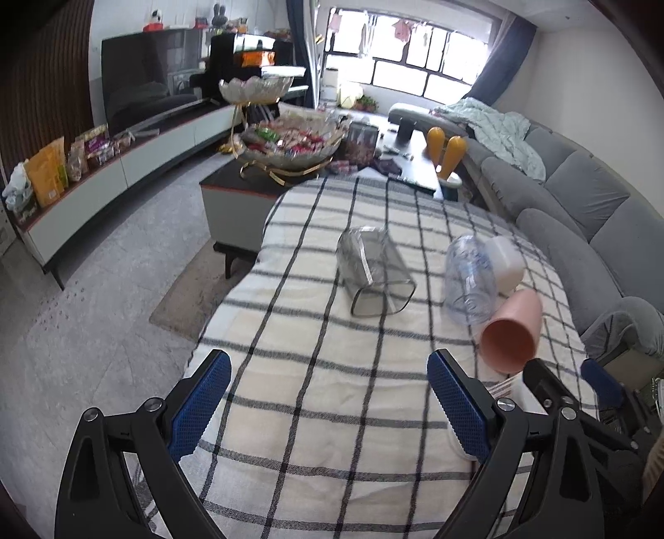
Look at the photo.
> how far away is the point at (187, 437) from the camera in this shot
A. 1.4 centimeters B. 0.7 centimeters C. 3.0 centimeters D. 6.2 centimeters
D
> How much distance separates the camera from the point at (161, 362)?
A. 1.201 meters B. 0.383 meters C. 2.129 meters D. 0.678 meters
D
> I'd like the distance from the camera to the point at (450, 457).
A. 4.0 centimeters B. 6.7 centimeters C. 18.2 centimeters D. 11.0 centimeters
C
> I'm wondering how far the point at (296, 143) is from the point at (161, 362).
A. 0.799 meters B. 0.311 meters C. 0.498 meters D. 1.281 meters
A
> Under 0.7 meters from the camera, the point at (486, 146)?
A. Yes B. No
B
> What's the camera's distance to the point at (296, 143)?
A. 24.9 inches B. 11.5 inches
A
